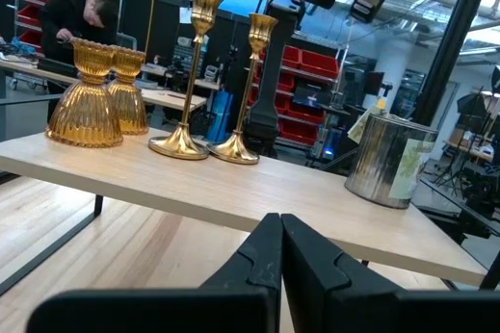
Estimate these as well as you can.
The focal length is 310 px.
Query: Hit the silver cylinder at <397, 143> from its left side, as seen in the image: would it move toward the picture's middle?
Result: no
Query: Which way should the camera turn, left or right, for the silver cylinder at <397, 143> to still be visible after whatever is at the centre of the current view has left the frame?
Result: right
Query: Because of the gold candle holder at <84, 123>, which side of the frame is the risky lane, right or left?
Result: left
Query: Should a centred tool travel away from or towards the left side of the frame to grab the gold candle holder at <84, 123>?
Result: towards
